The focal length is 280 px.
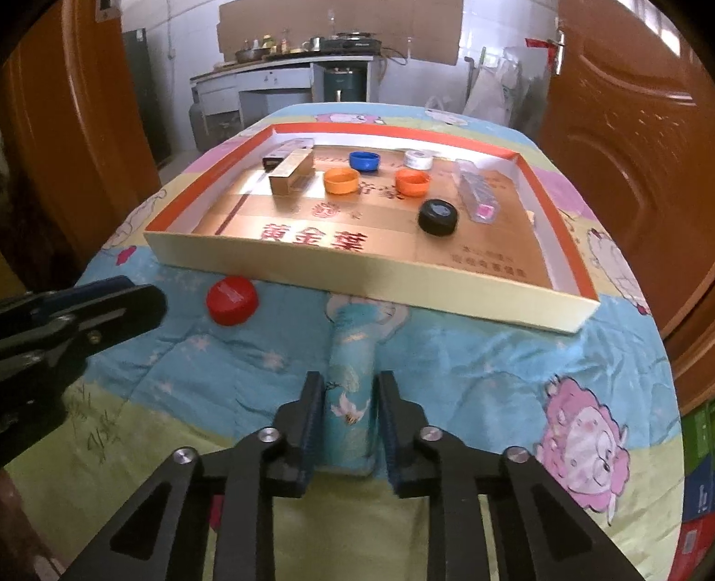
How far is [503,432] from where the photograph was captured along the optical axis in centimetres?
10.8

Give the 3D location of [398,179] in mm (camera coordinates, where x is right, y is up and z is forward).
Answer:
(34, 92, 222)

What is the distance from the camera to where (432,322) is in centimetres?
14.8

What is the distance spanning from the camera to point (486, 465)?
6.4 cm

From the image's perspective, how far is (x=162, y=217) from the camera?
0.573 ft

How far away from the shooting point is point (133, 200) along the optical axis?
23.7 centimetres

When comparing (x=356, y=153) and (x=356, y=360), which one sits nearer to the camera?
(x=356, y=360)

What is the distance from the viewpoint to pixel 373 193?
22.7 centimetres

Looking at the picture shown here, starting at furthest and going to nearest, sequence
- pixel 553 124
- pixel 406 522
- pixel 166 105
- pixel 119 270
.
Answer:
pixel 166 105, pixel 553 124, pixel 119 270, pixel 406 522

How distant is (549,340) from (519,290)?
0.042m

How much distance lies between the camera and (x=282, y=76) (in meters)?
1.276

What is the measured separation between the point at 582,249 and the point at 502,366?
0.575ft

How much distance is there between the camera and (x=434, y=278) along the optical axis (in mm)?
135

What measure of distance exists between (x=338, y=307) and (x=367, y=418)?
0.218 ft

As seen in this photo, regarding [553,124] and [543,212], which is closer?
[543,212]

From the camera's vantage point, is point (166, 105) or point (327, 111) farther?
point (166, 105)

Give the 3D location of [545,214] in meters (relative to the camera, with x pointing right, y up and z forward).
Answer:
(0.160, 0.068, 0.199)

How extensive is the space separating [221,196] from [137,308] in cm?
18.0

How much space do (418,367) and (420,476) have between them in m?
0.070

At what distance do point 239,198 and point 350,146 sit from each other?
15.3cm

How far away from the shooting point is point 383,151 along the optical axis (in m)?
0.300

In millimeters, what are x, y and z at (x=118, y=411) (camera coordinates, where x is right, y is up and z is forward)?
(-133, -65, 105)

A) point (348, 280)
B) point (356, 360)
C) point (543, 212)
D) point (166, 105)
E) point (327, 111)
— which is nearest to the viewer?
point (356, 360)
